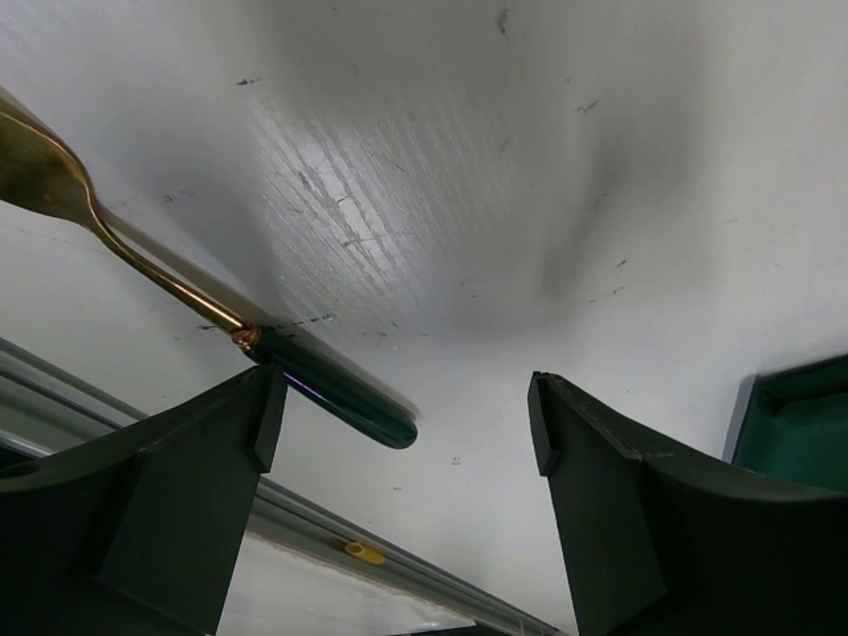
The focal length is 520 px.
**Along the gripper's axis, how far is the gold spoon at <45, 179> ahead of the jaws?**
Approx. 11mm.

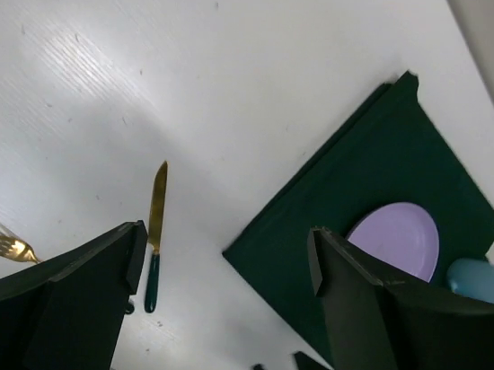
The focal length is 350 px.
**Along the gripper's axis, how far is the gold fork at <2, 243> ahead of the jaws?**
Approx. 115mm.

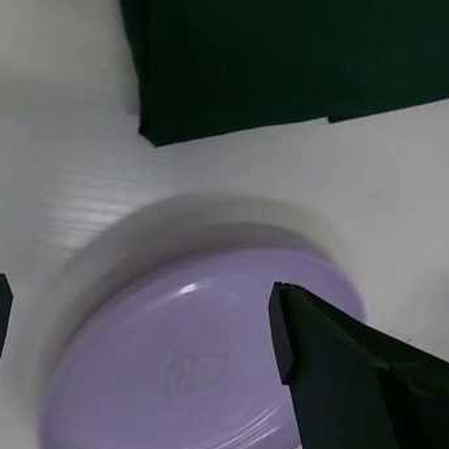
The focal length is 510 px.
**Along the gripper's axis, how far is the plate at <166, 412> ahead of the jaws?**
Approx. 33mm.

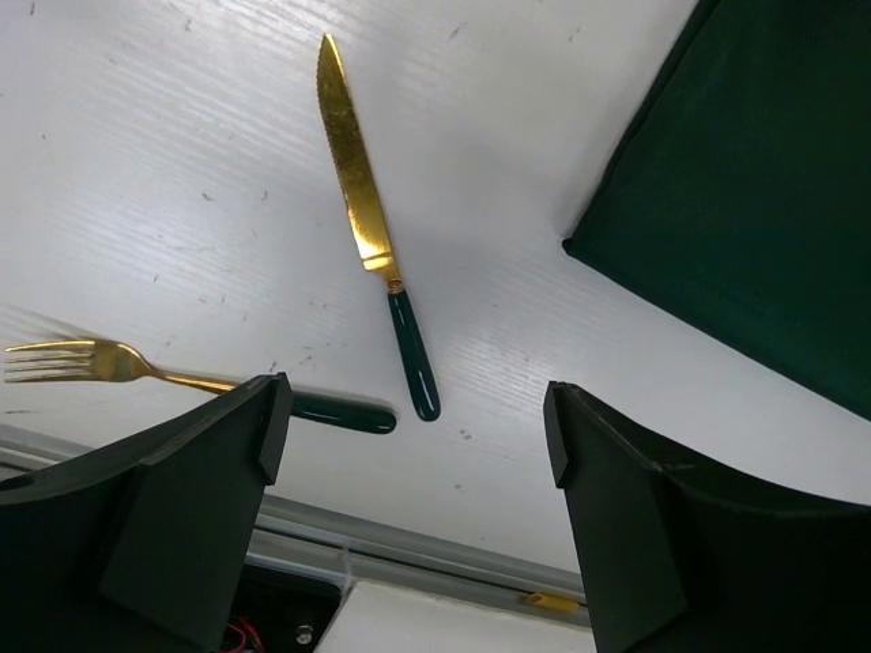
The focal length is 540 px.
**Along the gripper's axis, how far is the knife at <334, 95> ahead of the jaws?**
Approx. 142mm.

